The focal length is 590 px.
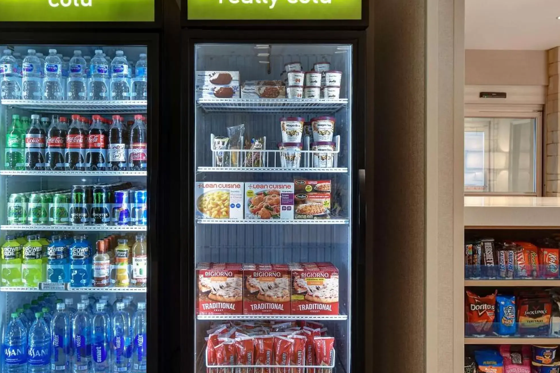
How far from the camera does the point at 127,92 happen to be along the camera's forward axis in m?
2.66

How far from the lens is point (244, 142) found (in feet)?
8.99

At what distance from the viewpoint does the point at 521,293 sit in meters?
2.51

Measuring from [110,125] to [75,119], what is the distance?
0.49ft

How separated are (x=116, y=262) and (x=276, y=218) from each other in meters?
0.74

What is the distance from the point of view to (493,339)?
7.83 ft

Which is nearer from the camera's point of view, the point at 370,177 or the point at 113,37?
the point at 113,37

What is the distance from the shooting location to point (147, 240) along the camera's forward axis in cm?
248

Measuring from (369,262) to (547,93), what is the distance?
5235 millimetres

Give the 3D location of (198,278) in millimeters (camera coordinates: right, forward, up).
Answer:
(-355, 2591, -401)

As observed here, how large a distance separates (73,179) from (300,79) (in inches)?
47.6

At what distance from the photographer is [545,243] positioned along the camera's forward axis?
2548 millimetres

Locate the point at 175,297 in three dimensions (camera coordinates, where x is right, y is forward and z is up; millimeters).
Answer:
(-551, 3143, -591)

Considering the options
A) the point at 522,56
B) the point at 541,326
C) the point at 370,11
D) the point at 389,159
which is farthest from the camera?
the point at 522,56

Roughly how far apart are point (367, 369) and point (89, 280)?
159 centimetres

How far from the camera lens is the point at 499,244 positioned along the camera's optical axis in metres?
2.48

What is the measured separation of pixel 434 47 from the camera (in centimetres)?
228

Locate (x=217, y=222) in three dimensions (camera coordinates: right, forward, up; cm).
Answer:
(-27, 256, -16)

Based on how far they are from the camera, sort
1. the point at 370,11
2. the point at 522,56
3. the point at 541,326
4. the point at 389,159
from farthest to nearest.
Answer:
the point at 522,56
the point at 370,11
the point at 389,159
the point at 541,326

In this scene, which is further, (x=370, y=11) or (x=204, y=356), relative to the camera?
(x=370, y=11)

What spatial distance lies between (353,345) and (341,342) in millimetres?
387

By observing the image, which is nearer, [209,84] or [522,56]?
[209,84]

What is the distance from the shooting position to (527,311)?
8.03 ft
